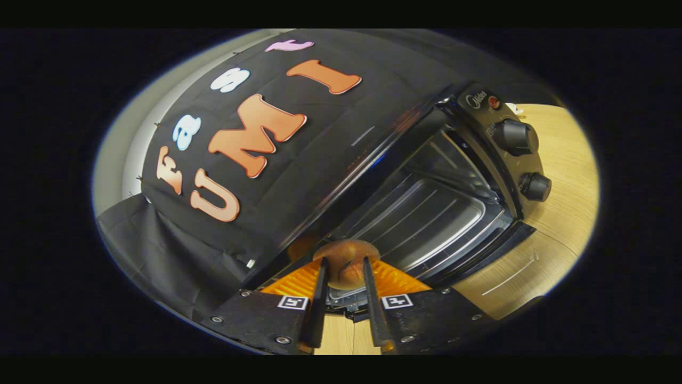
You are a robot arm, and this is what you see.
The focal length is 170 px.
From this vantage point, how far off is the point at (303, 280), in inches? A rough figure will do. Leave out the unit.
4

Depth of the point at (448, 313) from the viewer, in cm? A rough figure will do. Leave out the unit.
5

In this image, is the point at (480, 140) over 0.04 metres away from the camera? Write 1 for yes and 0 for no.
1

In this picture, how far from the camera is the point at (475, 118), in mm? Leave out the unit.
80

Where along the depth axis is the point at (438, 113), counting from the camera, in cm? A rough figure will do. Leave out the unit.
9

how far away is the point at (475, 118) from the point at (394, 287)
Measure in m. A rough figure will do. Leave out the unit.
0.14

